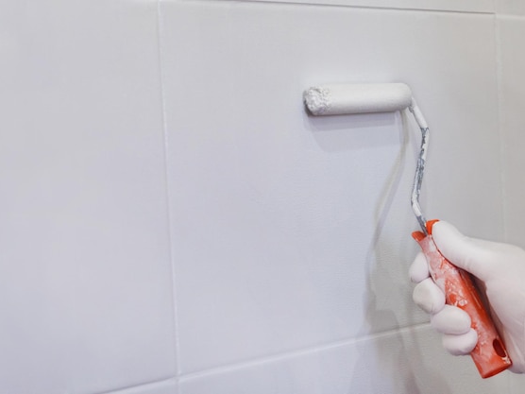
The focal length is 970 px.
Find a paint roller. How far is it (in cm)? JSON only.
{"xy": [437, 262], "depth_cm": 81.7}
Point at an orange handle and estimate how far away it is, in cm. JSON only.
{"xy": [469, 303], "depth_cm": 80.2}
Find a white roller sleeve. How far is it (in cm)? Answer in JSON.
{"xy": [357, 98], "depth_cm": 83.4}
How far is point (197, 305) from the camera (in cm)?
79.1
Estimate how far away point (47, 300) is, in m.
0.74
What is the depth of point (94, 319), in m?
0.75
